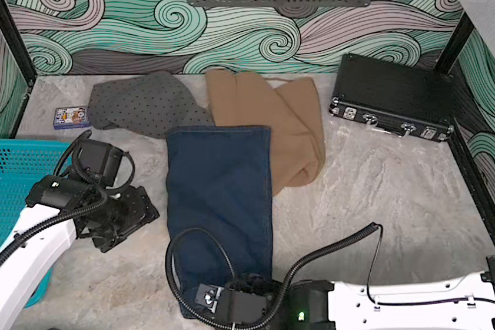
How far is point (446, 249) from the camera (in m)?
0.911
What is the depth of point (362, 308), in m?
0.498
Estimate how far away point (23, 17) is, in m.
1.130
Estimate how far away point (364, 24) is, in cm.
115.5
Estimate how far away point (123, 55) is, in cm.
122.8
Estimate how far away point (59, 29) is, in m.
1.170
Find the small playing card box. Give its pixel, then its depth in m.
(63, 117), 1.115 m
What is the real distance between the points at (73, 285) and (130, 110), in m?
0.425
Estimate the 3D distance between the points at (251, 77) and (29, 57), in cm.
63.8
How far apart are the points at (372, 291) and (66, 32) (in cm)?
99.0
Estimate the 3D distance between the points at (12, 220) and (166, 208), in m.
0.344
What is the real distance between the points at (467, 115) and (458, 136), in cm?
6.3
